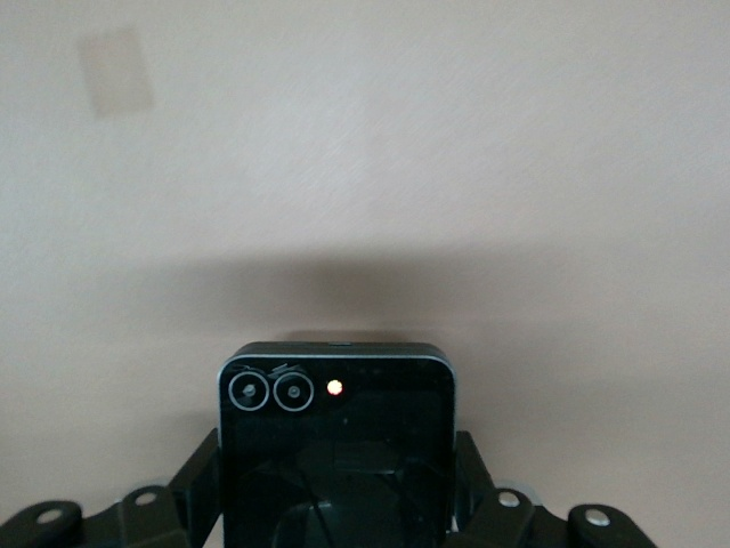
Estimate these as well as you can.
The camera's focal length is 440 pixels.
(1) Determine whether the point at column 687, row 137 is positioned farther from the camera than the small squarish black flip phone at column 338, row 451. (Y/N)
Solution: Y
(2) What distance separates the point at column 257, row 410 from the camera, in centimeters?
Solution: 13.0 cm
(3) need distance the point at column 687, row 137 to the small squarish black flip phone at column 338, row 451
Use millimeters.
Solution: 174 mm
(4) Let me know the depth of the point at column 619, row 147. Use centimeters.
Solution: 17.0 cm
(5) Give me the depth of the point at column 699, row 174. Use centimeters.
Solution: 17.2 cm
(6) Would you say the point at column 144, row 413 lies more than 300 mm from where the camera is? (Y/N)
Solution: N
